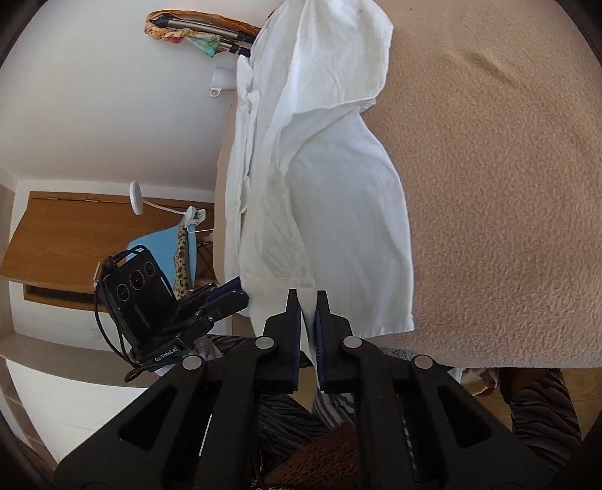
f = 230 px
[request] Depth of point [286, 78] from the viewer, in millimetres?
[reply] 254
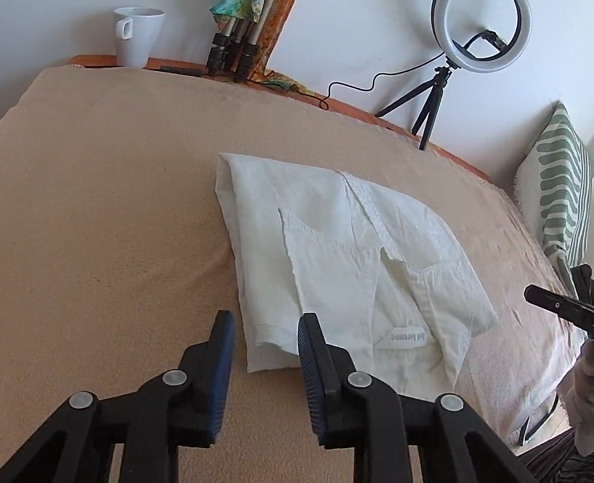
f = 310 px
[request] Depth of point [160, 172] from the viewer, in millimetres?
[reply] 261
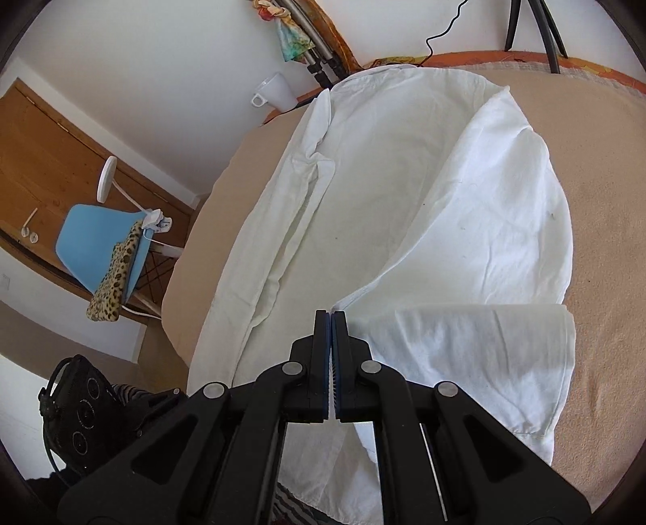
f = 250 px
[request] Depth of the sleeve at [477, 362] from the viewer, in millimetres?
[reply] 123
